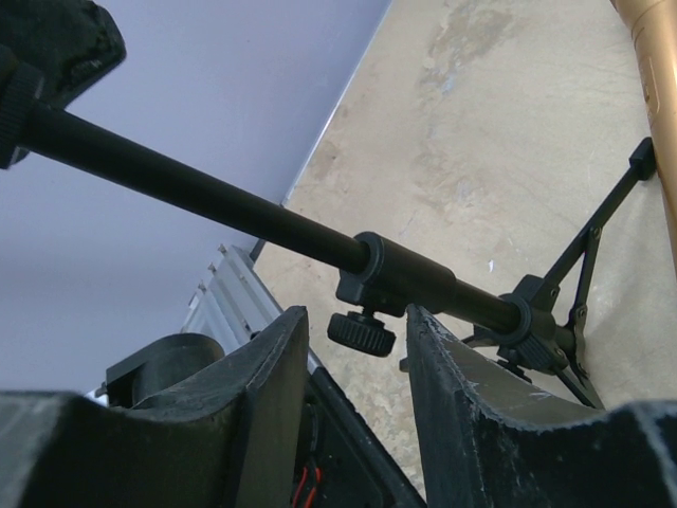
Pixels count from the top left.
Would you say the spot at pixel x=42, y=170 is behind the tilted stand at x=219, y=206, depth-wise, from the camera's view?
Yes.
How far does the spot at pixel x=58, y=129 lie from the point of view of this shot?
Approx. 9.8 centimetres.
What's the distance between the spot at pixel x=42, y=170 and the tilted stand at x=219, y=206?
Approx. 45.1 centimetres.
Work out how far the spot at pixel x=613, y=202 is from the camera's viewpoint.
Approx. 22.0 centimetres.
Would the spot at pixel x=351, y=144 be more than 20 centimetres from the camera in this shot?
Yes.
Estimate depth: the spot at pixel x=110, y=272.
Approx. 55.0 centimetres.
